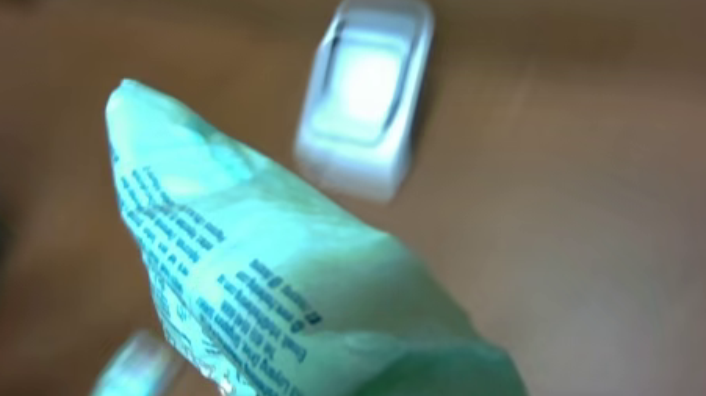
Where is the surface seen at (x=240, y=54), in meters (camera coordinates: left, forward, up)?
(0.124, 0.559, 0.158)

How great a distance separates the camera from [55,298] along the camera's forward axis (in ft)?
1.59

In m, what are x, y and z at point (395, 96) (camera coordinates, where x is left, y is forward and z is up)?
(-0.033, 0.409, 0.081)

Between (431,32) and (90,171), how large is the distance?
1.245ft

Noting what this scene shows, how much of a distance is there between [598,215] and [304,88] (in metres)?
0.30

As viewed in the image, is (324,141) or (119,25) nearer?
(324,141)

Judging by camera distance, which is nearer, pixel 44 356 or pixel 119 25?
pixel 44 356

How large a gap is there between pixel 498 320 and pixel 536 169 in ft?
0.45

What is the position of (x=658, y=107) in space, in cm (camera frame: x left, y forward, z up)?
(-25.9, 43.6, 7.7)

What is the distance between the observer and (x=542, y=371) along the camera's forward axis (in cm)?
38.0

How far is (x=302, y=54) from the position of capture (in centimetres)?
53.6

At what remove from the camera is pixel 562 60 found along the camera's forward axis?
16.59 inches

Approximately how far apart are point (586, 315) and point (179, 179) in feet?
1.23

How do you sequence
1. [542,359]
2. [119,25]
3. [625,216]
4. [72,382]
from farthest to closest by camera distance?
[119,25], [72,382], [625,216], [542,359]

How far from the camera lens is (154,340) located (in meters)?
0.45

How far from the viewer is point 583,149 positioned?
444mm

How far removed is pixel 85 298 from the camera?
0.48 m

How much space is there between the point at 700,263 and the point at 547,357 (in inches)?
5.46

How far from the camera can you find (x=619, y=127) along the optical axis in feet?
1.46

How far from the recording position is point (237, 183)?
97 mm

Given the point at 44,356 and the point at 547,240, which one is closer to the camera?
the point at 547,240

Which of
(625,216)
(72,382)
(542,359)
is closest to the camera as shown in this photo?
(542,359)

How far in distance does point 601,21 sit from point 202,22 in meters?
0.39
